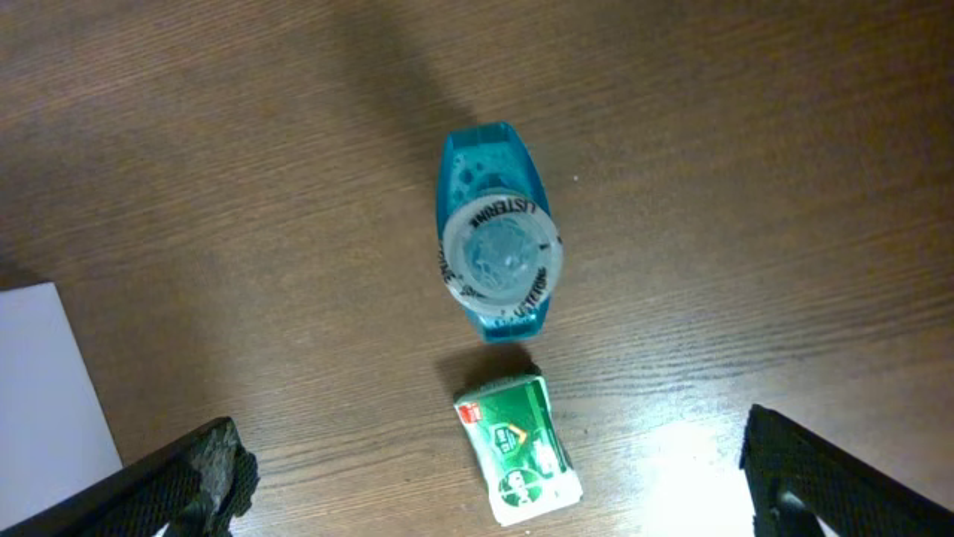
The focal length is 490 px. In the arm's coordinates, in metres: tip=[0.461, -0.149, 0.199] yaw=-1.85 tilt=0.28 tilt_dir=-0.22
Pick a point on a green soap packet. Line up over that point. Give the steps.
Green soap packet: at (531, 478)
Going straight down, the gripper lands at: (480, 274)
Offset right in the picture ≈ 0.033 m
Offset up in the picture ≈ -0.119 m
Picture right, in the arm's axes = (cos(yaw), sin(yaw)) = (cos(-1.85), sin(-1.85)) = (-0.276, -0.961)
Picture up, in the arm's axes = (-sin(yaw), cos(yaw)) = (0.961, -0.276)
Move = offset right * picture right + offset up * picture up = 0.033 * (-0.276, -0.961) + (-0.119) * (0.961, -0.276) = (-0.123, 0.001) m
Target = tip + move = (0.461, -0.149) + (-0.123, 0.001) = (0.338, -0.148) m
Distance to move = sqrt((-0.123)^2 + 0.001^2) = 0.123 m
Lined up before the move (within 0.02 m)? 0.123 >= 0.02, so no
